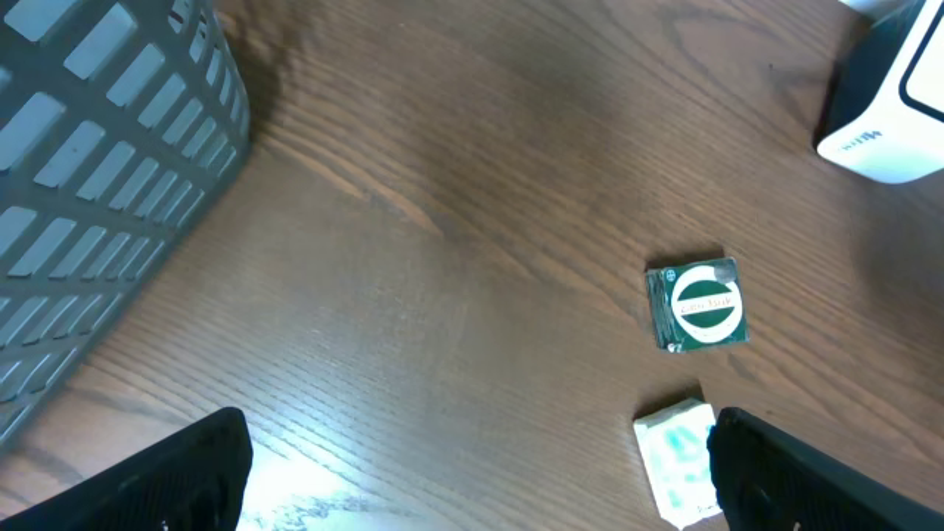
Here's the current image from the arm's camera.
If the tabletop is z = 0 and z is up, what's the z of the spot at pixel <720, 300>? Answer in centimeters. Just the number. 2.6
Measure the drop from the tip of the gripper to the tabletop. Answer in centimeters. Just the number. 24.8
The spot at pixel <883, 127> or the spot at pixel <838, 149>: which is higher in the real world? spot at pixel <883, 127>
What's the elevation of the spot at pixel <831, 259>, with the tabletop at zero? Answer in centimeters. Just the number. 0.0
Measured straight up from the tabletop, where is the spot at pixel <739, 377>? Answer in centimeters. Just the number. 0.0
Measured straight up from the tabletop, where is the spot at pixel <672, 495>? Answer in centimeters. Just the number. 2.6
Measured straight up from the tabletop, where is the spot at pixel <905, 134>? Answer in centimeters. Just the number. 5.4
